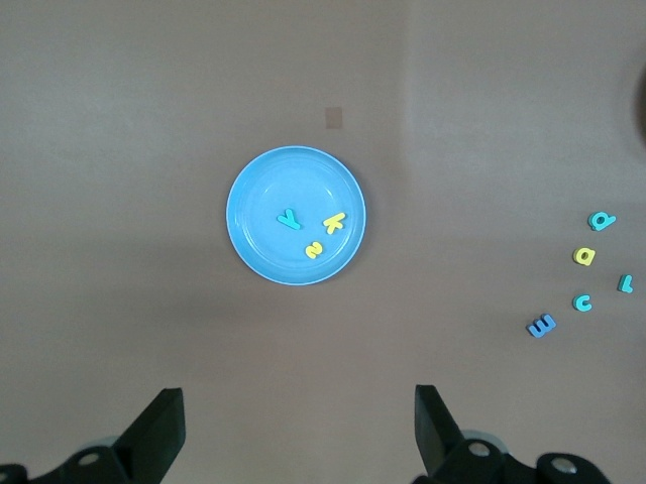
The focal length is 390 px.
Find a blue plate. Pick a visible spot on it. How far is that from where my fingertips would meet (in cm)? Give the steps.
Where the fingertips would meet: pixel (301, 394), depth ≈ 16.4 cm
Blue plate: pixel (247, 237), depth ≈ 57.2 cm
Ahead = object depth - fingertip depth = 57.2 - 16.4 = 40.8 cm
Right of the fingertips ≈ -10.4 cm
Down from the fingertips ≈ -7.5 cm
Distance = sqrt(ahead^2 + right^2 + down^2) = sqrt(40.8^2 + (-10.4)^2 + (-7.5)^2) = 42.8 cm
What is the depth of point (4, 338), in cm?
61.8
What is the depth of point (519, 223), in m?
0.57
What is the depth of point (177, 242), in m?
0.59
